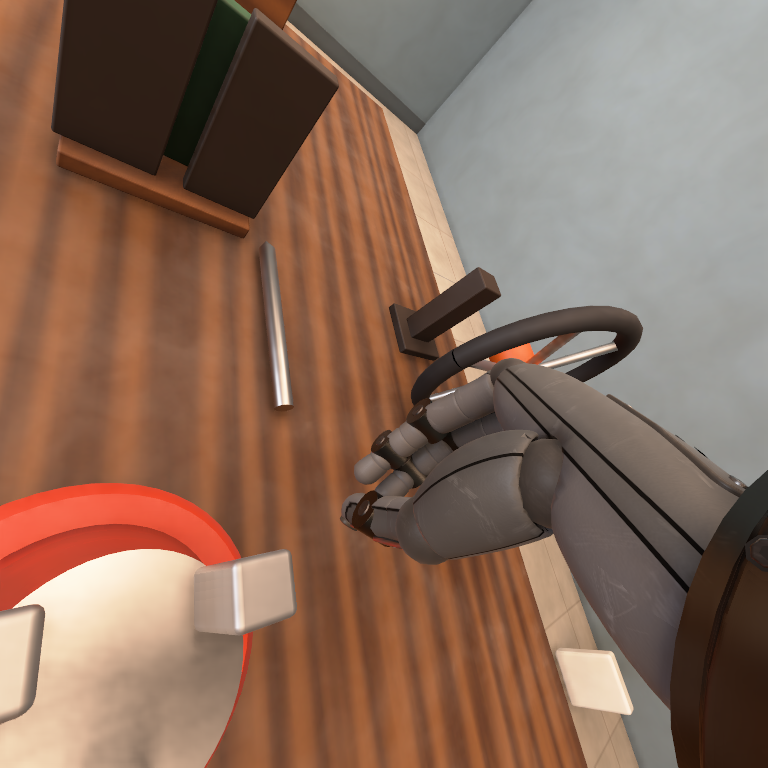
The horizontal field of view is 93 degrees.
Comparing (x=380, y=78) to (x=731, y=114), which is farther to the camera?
(x=380, y=78)

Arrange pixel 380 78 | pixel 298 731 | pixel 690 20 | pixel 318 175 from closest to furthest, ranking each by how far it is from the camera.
1. pixel 298 731
2. pixel 318 175
3. pixel 690 20
4. pixel 380 78

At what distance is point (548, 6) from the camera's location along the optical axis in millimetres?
2704

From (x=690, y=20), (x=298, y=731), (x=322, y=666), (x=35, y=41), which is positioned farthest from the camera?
(x=690, y=20)

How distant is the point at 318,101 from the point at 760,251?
2401 mm

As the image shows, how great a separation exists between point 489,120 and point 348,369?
11.410 ft

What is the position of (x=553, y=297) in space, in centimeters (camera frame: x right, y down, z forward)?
(113.5, -57.9, 243.6)

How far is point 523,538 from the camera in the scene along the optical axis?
78 millimetres

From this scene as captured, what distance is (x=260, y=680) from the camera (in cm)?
22.4

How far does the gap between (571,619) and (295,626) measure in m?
2.328

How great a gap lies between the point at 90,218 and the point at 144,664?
11.97 inches

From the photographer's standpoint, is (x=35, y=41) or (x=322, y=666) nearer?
(x=322, y=666)

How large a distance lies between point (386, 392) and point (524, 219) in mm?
2741

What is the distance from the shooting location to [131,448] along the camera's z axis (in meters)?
0.227

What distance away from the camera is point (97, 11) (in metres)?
0.209

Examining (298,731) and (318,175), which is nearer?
(298,731)

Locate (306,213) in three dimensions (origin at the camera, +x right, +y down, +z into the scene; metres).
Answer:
(-0.096, -0.211, 0.449)

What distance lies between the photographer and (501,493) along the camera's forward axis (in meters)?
0.076

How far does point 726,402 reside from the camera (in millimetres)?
1770

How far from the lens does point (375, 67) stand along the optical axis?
3007mm

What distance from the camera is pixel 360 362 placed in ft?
1.330

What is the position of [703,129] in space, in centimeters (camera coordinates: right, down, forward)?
(171.6, -136.7, 195.4)

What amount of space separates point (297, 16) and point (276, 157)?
340.4 cm
